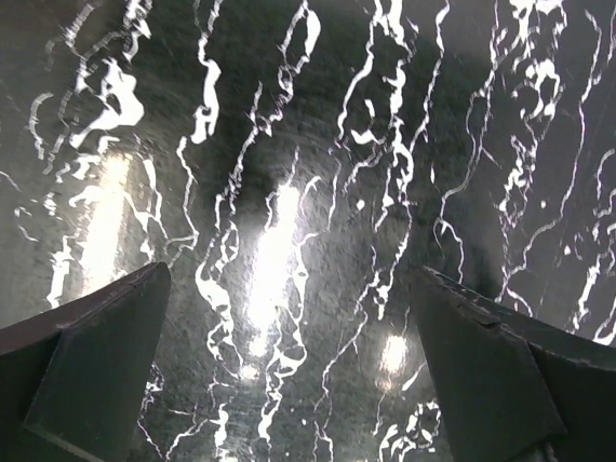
Along the camera's viewing axis, the spot at pixel x=383, y=324 is 0.329 meters out.
The front-to-back separation from the spot at pixel x=210, y=7 back to the spot at pixel x=428, y=214 is 0.062 meters.
For the spot at pixel x=269, y=267 versus the spot at pixel x=79, y=388, the deeper object is the spot at pixel x=269, y=267.
A straight line from the spot at pixel x=383, y=324 to the spot at pixel x=312, y=259 would be 0.079 meters long.
The scene depth at the spot at pixel x=170, y=31 is 0.255 meters.
Measured in 3D, the distance from the spot at pixel x=269, y=267 to the spot at pixel x=428, y=214 is 0.126 meters.
In this image, the depth of the spot at pixel x=312, y=259 is roughly 0.306 meters.
